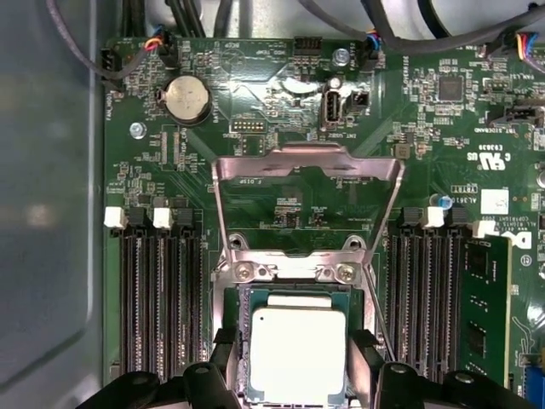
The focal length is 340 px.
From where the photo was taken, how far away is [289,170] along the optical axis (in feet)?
0.516

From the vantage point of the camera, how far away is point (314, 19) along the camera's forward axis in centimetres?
16.9

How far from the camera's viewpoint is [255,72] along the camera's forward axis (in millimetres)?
157

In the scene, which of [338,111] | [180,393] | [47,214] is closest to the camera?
[180,393]

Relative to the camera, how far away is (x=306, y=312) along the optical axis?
149 mm

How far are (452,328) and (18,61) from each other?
0.200 metres

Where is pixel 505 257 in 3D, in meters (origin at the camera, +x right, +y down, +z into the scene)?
(0.088, 0.018, 0.126)

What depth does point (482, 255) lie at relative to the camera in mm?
138

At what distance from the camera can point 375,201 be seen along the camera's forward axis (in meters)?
0.158

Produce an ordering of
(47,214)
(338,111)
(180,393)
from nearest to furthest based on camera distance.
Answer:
(180,393)
(47,214)
(338,111)

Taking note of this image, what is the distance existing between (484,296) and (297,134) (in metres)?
0.106

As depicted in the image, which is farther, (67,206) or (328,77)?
(328,77)

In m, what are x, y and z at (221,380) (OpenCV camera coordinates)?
(-0.015, 0.050, 0.097)

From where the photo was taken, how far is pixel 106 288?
0.156 m

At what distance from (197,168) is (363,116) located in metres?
0.081

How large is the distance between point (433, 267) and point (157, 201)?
13.2cm

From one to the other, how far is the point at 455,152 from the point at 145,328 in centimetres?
16.7

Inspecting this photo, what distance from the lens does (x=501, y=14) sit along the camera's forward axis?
0.170 meters

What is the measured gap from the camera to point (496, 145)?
15.7 centimetres

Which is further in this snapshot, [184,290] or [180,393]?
[184,290]

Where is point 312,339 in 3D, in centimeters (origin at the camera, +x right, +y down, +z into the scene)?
(1.7, 5.7, 14.7)

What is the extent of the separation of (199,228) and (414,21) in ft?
0.490
